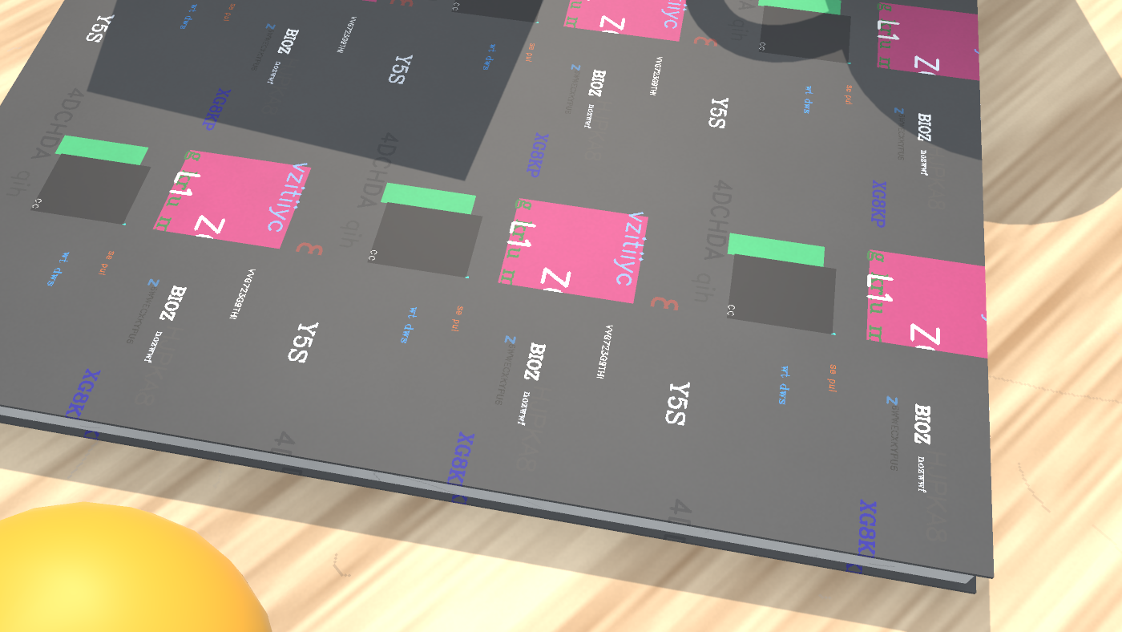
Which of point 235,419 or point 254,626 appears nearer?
point 254,626

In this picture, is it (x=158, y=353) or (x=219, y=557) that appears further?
(x=158, y=353)

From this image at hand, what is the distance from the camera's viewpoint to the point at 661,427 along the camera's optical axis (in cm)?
21.5

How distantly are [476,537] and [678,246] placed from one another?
79mm

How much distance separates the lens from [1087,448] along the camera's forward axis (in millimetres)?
224

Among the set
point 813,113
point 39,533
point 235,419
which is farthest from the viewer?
point 813,113

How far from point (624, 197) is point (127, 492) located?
0.413 ft

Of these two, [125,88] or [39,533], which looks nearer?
[39,533]

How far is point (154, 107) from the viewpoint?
0.260 m

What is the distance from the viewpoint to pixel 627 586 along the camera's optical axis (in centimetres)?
20.9

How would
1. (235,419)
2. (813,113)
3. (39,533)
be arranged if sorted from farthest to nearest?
(813,113)
(235,419)
(39,533)

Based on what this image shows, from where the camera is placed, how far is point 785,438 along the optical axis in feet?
0.701

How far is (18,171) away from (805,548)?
0.651ft

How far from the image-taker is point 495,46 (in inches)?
10.65

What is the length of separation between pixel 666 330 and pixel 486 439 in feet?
0.149

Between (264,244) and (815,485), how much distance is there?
13.1 cm

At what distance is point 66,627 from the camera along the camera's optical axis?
5.76 inches

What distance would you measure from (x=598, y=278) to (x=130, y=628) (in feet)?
0.397

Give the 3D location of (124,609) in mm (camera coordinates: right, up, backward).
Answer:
(-62, -42, -151)

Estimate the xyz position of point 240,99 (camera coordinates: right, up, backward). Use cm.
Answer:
(-8.0, 5.4, -26.1)

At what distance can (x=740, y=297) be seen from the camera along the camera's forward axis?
23.1 centimetres

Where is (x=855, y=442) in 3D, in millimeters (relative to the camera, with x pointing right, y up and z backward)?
(60, -26, -213)

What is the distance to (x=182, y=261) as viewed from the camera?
23.6cm
